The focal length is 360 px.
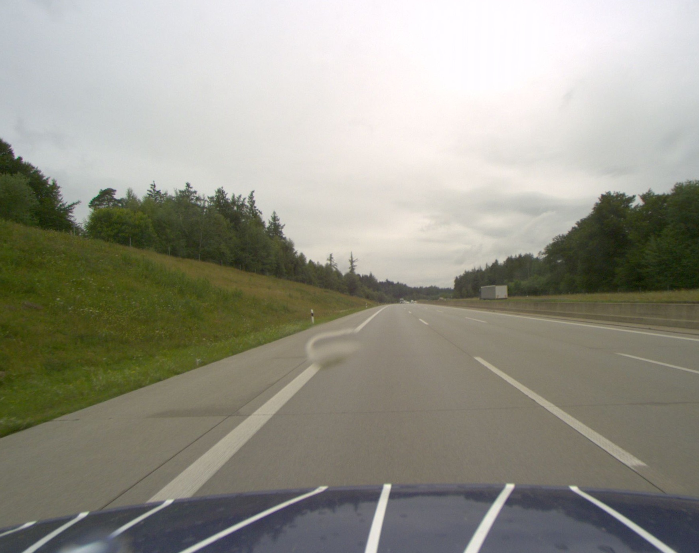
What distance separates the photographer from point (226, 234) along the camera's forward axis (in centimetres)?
7448

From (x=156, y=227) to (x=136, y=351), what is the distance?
149ft

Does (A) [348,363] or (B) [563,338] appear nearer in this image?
(A) [348,363]

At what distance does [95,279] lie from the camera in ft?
67.5

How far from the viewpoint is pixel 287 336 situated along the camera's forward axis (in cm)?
1698

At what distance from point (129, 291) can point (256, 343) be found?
10593 millimetres

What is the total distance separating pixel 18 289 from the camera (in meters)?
15.2

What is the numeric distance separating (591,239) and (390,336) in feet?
259

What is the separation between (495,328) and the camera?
56.4ft

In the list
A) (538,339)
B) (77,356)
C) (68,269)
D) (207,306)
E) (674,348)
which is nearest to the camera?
(674,348)

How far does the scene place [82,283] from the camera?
1883 centimetres

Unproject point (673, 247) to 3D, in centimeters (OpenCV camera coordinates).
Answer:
(5118, -453, 5241)

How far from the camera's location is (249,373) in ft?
28.9

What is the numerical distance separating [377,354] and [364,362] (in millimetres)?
1580

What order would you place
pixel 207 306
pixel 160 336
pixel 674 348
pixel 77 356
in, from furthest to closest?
1. pixel 207 306
2. pixel 160 336
3. pixel 77 356
4. pixel 674 348

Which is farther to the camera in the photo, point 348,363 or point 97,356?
point 97,356

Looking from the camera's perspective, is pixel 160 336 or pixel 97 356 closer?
pixel 97 356

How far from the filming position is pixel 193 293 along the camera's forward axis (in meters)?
25.3

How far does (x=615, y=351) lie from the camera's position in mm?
9296

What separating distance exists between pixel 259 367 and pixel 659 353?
10455 mm

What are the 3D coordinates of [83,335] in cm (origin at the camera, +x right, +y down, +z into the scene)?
(-858, 201, 1284)

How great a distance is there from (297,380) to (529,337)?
31.4ft

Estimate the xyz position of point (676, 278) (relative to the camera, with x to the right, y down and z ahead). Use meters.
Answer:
(52.95, 0.22, 53.21)
